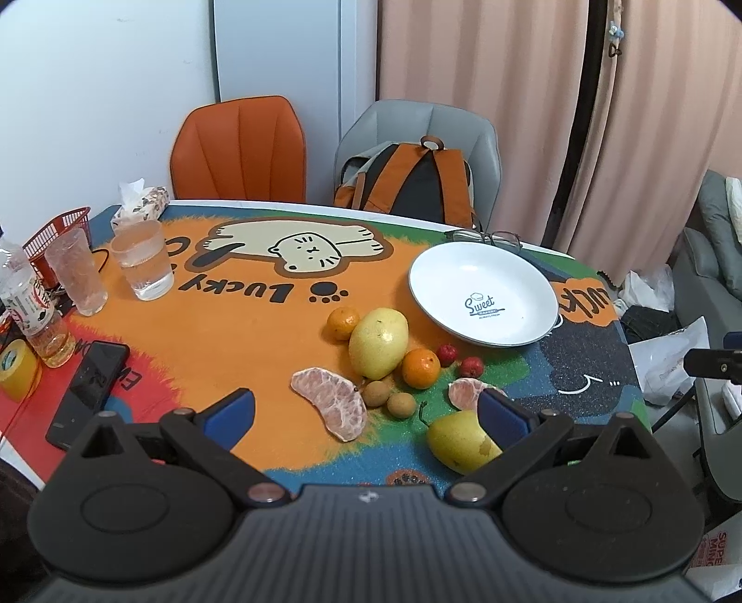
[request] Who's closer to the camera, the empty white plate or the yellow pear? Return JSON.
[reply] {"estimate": "yellow pear"}
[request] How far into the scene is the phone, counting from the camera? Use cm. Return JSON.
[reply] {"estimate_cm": 30.9}
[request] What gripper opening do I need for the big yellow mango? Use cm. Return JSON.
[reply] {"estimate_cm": 5.9}
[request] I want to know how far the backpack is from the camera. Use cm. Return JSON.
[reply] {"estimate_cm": 81.4}
